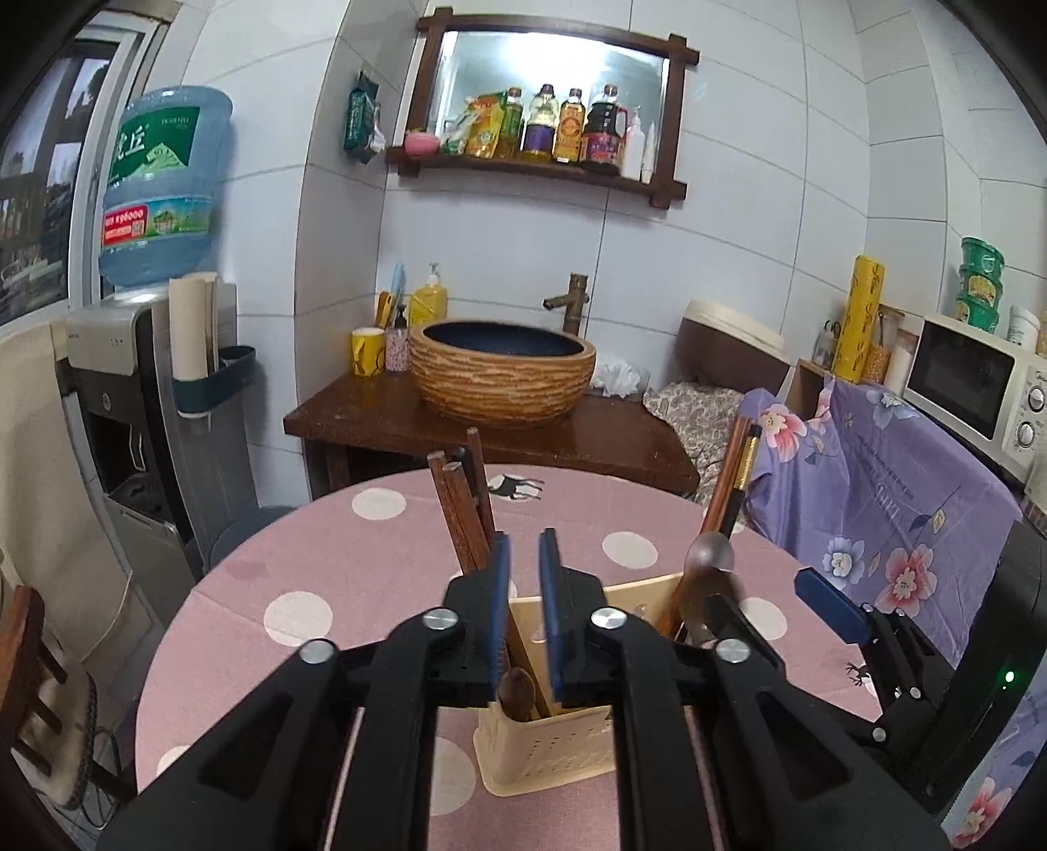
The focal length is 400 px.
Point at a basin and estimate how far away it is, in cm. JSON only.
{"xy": [496, 374], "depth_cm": 64.8}
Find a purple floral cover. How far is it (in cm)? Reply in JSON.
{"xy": [867, 491], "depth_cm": 66.4}
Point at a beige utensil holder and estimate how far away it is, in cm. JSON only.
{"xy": [561, 749], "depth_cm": 15.6}
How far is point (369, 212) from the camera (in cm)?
83.8
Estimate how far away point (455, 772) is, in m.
0.207
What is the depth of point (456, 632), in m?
0.073
